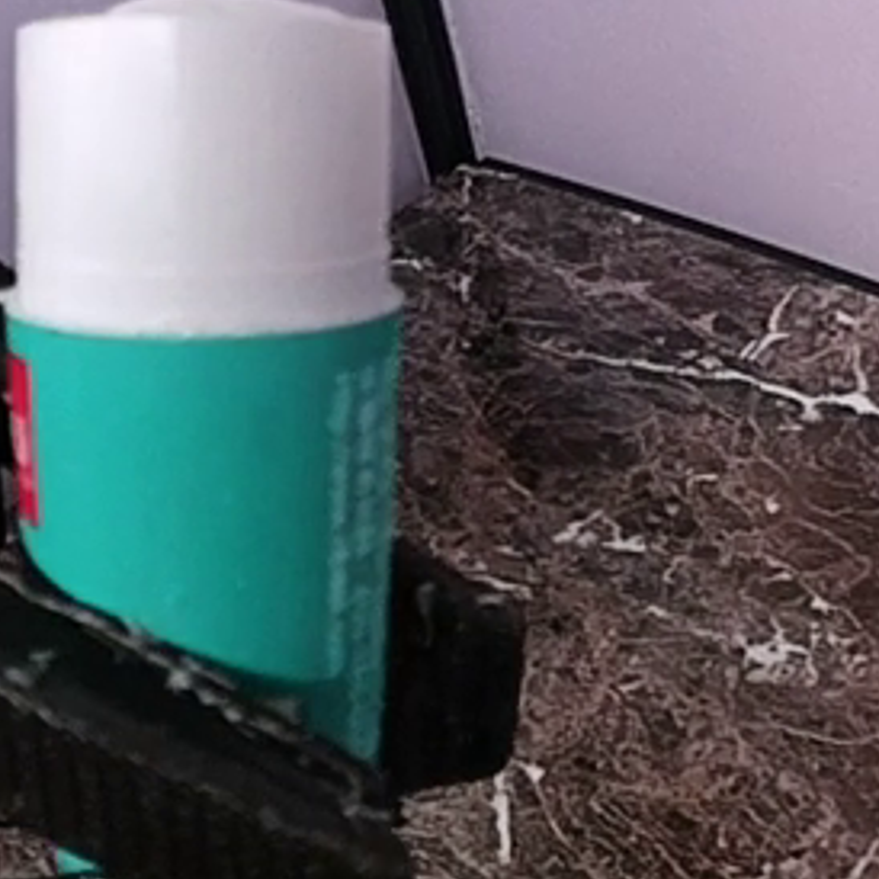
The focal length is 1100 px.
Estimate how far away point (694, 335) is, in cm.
57.8
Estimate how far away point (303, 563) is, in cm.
6.1
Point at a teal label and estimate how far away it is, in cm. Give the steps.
Position in the image: (203, 479)
Edge pixels: (24, 535), (389, 535)
Size in the image = 389 - 24 = 365 px
Real size ≈ 2.1 cm
Distance = focal length × real size / size in the image = 1100 × 2.1 / 365 = 6.3 cm
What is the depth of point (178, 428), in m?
0.057
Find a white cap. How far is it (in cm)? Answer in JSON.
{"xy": [203, 136], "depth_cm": 5.4}
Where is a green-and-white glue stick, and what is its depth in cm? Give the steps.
Position in the image: (203, 303)
Edge pixels: (15, 365), (396, 378)
Size in the image = √((396 - 15)² + (378 - 365)²) = 381 px
Real size ≈ 2.1 cm
Distance = focal length × real size / size in the image = 1100 × 2.1 / 381 = 6.1 cm
